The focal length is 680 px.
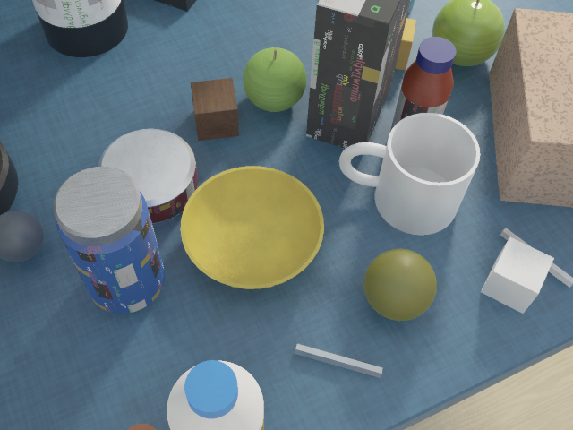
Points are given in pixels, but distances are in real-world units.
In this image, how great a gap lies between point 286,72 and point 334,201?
0.127 meters

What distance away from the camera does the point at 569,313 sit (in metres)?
0.559

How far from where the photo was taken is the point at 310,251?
559mm

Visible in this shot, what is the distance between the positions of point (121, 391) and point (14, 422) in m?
0.080

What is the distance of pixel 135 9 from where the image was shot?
740 millimetres

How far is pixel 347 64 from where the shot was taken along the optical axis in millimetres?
555

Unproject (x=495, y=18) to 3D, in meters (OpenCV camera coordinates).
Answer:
(0.203, -0.190, 0.659)

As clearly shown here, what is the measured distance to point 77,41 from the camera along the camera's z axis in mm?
681

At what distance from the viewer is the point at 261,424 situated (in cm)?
41.8

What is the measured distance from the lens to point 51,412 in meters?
0.503

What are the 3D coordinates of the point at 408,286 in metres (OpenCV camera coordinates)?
(0.092, 0.053, 0.509)

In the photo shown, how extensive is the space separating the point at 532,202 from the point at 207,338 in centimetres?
31.5

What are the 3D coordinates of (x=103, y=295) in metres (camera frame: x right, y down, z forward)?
(-0.140, 0.061, 0.515)

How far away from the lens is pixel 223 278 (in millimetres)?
548

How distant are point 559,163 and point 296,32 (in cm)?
31.0

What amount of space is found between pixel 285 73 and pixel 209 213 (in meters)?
0.150

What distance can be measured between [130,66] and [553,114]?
0.410 metres

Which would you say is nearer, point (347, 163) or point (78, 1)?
point (347, 163)

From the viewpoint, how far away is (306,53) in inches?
27.99
